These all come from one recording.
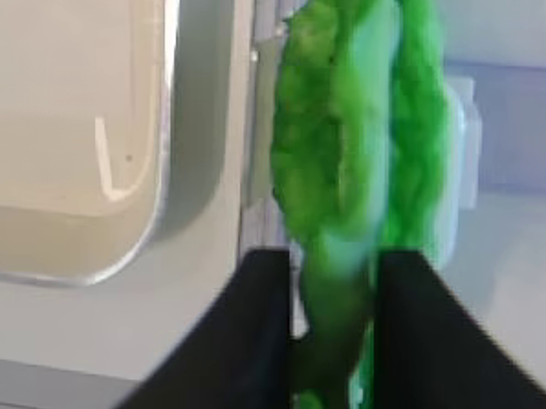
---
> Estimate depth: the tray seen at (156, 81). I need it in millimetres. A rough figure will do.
About 242 mm.
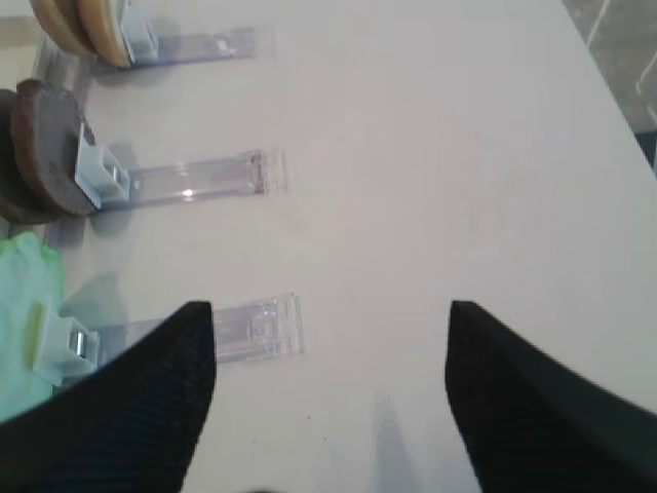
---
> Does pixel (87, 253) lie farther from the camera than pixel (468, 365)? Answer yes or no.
yes
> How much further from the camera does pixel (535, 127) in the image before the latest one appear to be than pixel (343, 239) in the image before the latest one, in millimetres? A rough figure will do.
111 mm, approximately.
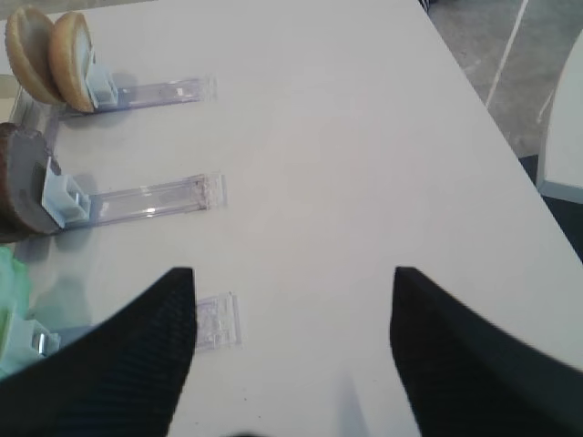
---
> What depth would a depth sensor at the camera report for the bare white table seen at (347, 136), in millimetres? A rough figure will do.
About 442 mm.
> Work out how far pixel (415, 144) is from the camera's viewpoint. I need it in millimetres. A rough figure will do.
432 mm, roughly.
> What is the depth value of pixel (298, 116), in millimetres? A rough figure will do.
Its depth is about 462 mm.
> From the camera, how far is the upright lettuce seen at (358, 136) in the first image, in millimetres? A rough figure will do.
I'd say 114 mm.
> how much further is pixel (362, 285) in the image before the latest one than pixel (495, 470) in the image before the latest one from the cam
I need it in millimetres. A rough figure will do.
Something like 248 mm.
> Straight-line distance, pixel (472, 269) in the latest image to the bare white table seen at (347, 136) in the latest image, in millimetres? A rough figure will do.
About 173 mm.
